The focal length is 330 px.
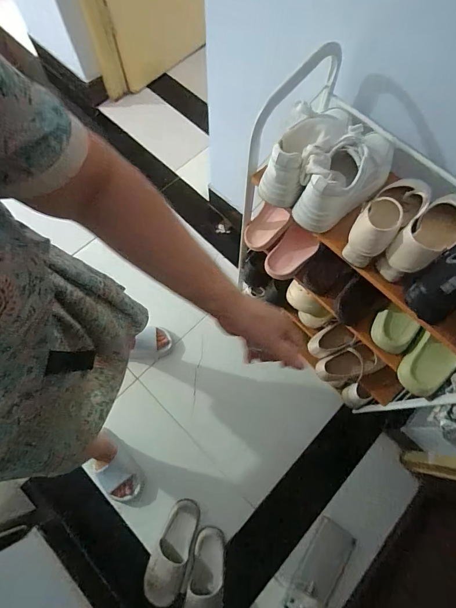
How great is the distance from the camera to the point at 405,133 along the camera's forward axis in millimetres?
690

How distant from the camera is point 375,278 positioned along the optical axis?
0.613m

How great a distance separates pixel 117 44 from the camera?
1602 mm

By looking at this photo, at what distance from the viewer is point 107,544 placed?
103.1cm

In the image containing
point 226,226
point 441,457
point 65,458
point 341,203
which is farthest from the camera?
point 226,226

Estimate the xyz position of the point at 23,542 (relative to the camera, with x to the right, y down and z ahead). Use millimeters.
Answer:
(-547, 637, 885)

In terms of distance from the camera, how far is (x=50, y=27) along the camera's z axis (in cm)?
137.1

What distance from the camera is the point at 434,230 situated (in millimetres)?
634

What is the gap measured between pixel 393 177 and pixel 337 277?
0.786ft

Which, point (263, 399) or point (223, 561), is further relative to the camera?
point (263, 399)

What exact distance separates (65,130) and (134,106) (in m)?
1.753

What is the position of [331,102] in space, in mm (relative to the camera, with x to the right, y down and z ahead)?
(217, -422, 694)

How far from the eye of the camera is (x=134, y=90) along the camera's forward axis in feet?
5.905

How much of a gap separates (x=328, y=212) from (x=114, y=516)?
1126mm

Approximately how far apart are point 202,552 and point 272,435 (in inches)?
23.23

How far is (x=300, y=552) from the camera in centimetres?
108.8

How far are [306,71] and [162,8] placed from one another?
1.289m

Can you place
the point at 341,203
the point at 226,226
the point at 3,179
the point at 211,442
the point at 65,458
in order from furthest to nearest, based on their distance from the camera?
1. the point at 226,226
2. the point at 211,442
3. the point at 65,458
4. the point at 341,203
5. the point at 3,179

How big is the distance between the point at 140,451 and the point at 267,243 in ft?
2.788

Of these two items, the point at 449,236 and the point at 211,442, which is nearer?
the point at 449,236

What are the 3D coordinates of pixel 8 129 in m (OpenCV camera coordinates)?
(-0.154, -0.122, 0.232)

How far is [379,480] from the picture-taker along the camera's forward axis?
3.916 feet

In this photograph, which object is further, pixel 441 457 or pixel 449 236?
pixel 441 457
